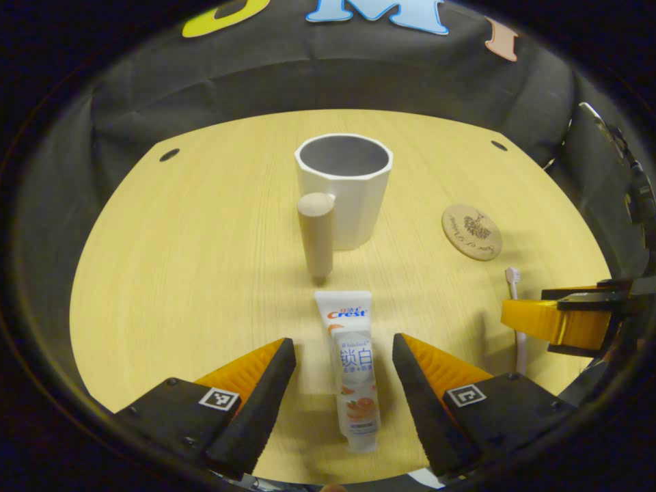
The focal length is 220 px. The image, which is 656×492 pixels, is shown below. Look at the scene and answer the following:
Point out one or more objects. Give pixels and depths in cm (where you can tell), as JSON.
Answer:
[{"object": "cup", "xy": [344, 188], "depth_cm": 15.2}, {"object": "toothpaste", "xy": [352, 369]}]

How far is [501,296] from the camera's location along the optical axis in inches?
7.33

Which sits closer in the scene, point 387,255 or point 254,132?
point 387,255

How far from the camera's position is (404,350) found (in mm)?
115

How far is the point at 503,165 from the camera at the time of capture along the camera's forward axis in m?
0.347

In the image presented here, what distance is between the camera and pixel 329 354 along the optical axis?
166 millimetres

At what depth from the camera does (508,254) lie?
217 millimetres

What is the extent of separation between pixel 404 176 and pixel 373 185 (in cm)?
18.2

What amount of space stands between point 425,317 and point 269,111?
62.6 centimetres

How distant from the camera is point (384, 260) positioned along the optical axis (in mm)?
221

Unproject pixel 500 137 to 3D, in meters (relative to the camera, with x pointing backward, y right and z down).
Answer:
(-0.461, 0.556, -0.416)

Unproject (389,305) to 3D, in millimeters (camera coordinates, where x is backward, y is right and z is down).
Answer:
(-194, 57, 63)

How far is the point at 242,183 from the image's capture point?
0.952 ft

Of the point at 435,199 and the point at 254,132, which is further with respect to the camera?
the point at 254,132

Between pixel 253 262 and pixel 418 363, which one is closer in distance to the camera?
pixel 418 363

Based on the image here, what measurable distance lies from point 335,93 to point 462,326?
2.038ft

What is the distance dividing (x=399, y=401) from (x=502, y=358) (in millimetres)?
125

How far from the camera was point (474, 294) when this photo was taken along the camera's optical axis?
0.635 ft
